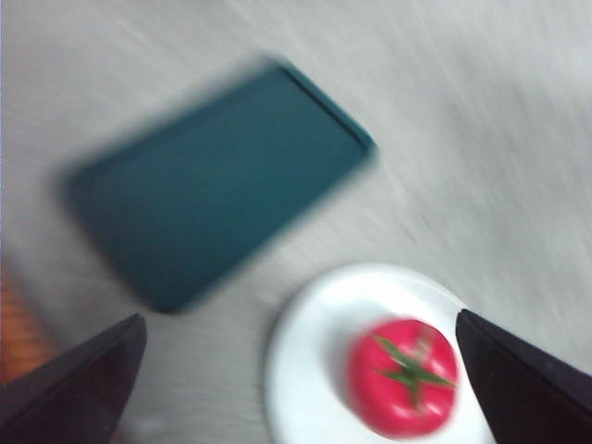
<question>In the left-right direction, how far is the tomato from the fingers? Answer in m. A rough figure will do. Tell me briefly.</question>
<answer>From here, 0.06 metres to the right.</answer>
<question>In the wrist image, what vertical offset does the tomato have from the end effector's pointing axis? Answer in m. A rough figure will do. Answer in a sentence.</question>
<answer>Shift 0.12 metres down to line up.</answer>
<question>Still short of the tomato after the jaws advance 0.07 metres straight ahead? Yes or no?</question>
<answer>yes</answer>
